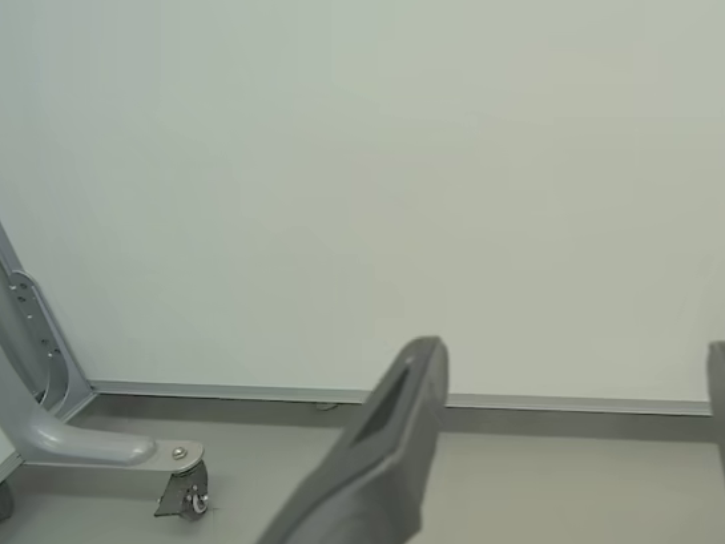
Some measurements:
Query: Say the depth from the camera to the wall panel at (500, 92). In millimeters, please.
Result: I'd say 587 millimeters.
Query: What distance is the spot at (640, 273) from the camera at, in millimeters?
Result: Around 612 millimeters.
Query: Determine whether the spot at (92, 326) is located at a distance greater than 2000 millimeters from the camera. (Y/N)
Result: N
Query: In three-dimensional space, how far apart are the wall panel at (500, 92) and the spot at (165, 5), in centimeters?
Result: About 31.4 centimeters, straight-line.
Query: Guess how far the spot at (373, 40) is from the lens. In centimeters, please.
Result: Estimated at 61.0 centimeters.
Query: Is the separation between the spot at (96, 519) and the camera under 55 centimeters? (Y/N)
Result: N
